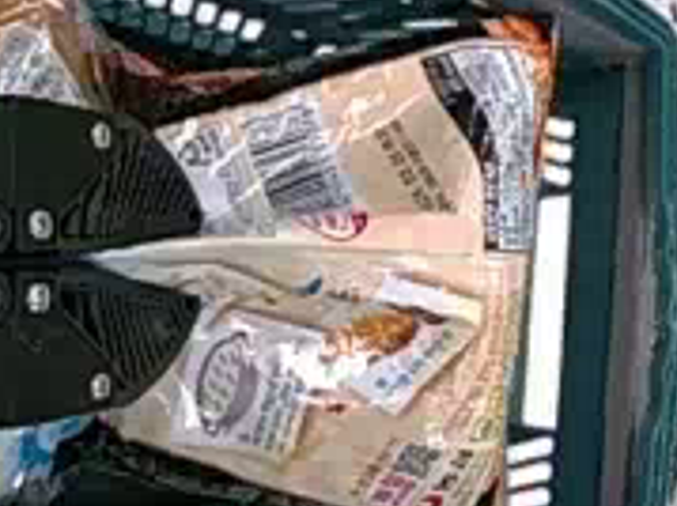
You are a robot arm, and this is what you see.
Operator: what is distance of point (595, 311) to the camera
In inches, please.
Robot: 10.8
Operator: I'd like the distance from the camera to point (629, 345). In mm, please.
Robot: 261
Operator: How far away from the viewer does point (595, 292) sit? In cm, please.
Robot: 27.5
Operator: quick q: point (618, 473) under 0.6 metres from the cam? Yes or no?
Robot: yes
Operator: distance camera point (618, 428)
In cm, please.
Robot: 26.0
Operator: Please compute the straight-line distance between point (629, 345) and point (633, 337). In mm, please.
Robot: 3
